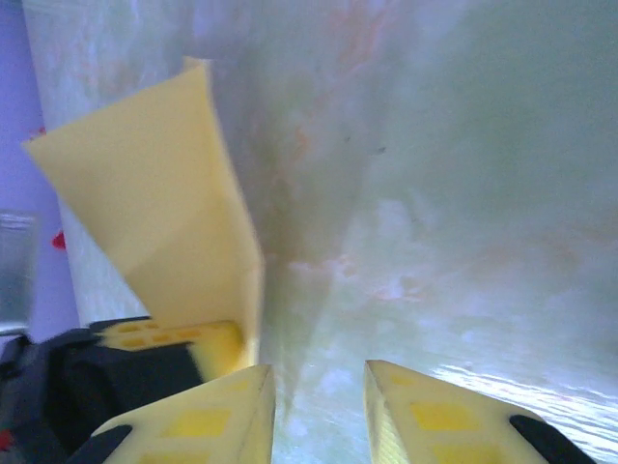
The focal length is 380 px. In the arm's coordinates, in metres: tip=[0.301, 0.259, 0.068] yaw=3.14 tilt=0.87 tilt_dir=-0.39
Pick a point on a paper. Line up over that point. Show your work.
Paper: pixel (142, 169)
Spot straight below the gripper: (437, 319)
Gap right in the image ≈ -0.109 m
Gap up in the image ≈ 0.056 m
Image right, in the arm's axes = (cos(yaw), sin(yaw)) = (cos(3.14), sin(3.14)) = (-1.000, 0.002)
Image up, in the arm's axes = (-sin(yaw), cos(yaw)) = (-0.002, -1.000)
Move = gap right × image right + gap up × image up = -0.109 × (-1.000, 0.002) + 0.056 × (-0.002, -1.000) = (0.109, -0.056) m
Goal = tip + move = (0.301, 0.259) + (0.109, -0.056) = (0.410, 0.203) m
Distance to move = √(0.109² + (-0.056)²) = 0.123 m
Lined up to begin with (within 0.02 m)? 0.123 ≥ 0.02, so no
